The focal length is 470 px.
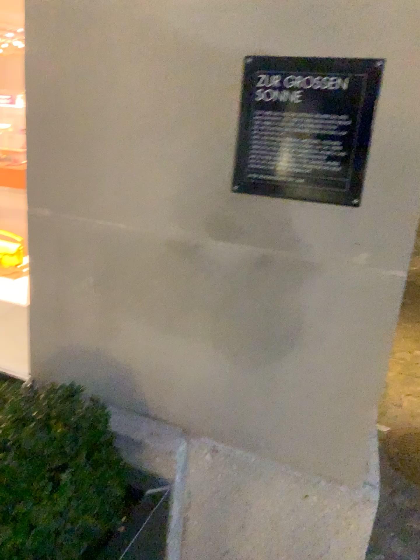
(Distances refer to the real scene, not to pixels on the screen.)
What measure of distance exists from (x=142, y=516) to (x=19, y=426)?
0.35m

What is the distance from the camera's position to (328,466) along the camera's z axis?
3.66 feet

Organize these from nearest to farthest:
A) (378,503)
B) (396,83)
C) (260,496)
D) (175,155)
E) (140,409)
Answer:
1. (396,83)
2. (175,155)
3. (260,496)
4. (140,409)
5. (378,503)

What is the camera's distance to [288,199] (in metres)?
1.01

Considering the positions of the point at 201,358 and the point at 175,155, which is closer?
the point at 175,155

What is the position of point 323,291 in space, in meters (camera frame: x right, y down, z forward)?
(0.25, 0.04, 1.02)

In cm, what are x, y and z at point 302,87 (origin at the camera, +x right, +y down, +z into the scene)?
(19, -38, 95)

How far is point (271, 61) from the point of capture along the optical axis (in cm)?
95

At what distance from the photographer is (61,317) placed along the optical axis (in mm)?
1313

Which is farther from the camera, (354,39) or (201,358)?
(201,358)

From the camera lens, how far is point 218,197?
1.08 m

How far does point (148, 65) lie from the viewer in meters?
1.07

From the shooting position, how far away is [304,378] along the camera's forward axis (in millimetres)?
1090

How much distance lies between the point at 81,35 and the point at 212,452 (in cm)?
108

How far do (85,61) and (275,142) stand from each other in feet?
1.68

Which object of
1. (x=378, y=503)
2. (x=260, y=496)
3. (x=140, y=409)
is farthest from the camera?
(x=378, y=503)

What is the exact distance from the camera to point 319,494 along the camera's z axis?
3.68 feet

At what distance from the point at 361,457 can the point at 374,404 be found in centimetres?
15

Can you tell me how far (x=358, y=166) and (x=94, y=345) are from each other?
2.72 ft

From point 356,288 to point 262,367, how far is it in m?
0.30

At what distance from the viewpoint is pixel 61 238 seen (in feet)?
4.12

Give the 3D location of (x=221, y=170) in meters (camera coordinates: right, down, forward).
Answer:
(0.03, -0.23, 1.06)

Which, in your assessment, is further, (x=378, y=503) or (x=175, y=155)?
(x=378, y=503)
